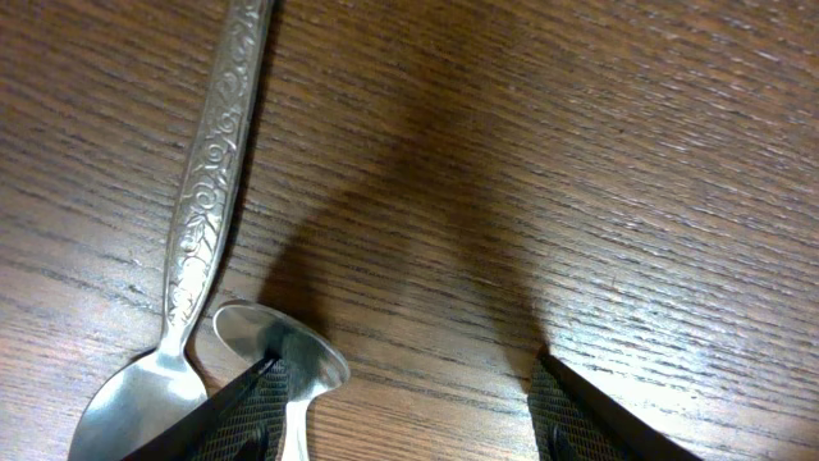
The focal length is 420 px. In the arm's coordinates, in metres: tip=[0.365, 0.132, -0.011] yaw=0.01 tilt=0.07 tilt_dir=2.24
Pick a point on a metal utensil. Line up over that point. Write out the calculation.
Metal utensil: at (151, 392)
Going straight down, the gripper lands at: (407, 374)
Gap right in the picture ≈ -0.058 m
Gap up in the picture ≈ -0.002 m
Picture right, in the arm's axes = (cos(yaw), sin(yaw)) = (cos(0.01), sin(0.01)) = (1.000, 0.010)
Picture up, in the arm's axes = (-sin(yaw), cos(yaw)) = (-0.010, 1.000)
Move = gap right · picture right + gap up · picture up = -0.058 · (1.000, 0.010) + (-0.002) · (-0.010, 1.000) = (-0.058, -0.003) m
New position = tip + move = (0.365, 0.132) + (-0.058, -0.003) = (0.307, 0.129) m
Length of the move = √((-0.058)² + (-0.003)²) = 0.058 m
Lined up already (within 0.02 m)? 0.058 ≥ 0.02, so no
